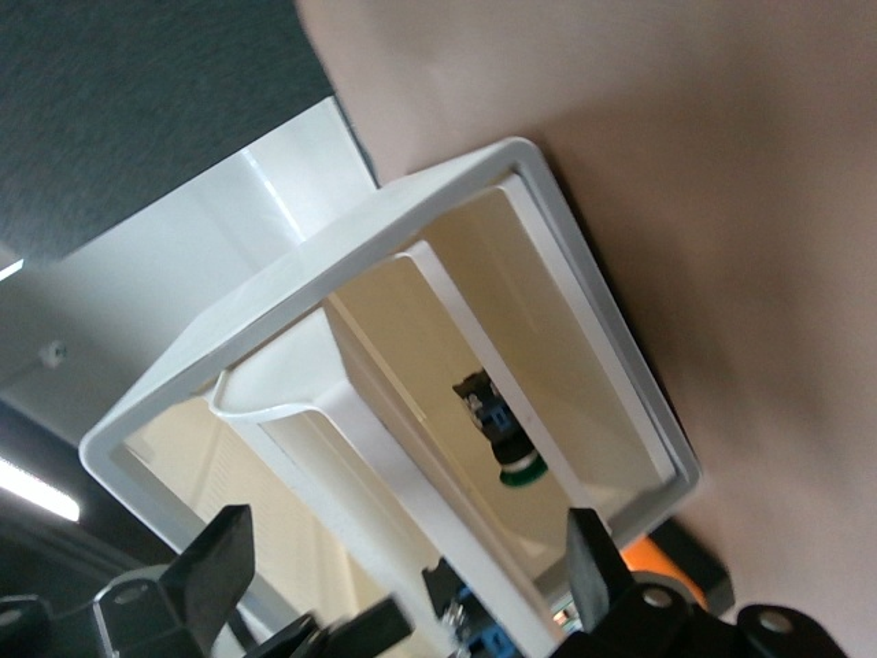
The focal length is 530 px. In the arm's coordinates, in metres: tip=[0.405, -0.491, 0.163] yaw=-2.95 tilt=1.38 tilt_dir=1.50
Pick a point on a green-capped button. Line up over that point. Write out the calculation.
Green-capped button: pixel (515, 466)
Going straight down, the gripper lands at: (791, 229)
Error right in the picture ≈ 0.020 m (measured parallel to the ground, though from here the point appears left of the landing spot)
Error up in the picture ≈ -0.189 m
Picture right, in the arm's axes = (cos(yaw), sin(yaw)) = (cos(-2.95), sin(-2.95)) = (-0.982, -0.190)
Picture up, in the arm's axes = (-sin(yaw), cos(yaw)) = (0.190, -0.982)
Move = error right × picture right + error up × picture up = 0.020 × (-0.982, -0.190) + (-0.189) × (0.190, -0.982) = (-0.056, 0.182) m
Target = tip + move = (0.405, -0.491) + (-0.056, 0.182) = (0.349, -0.309) m
Distance to move = √((-0.056)² + 0.182²) = 0.190 m
Lined up before moving (within 0.02 m)? 0.190 ≥ 0.02, so no
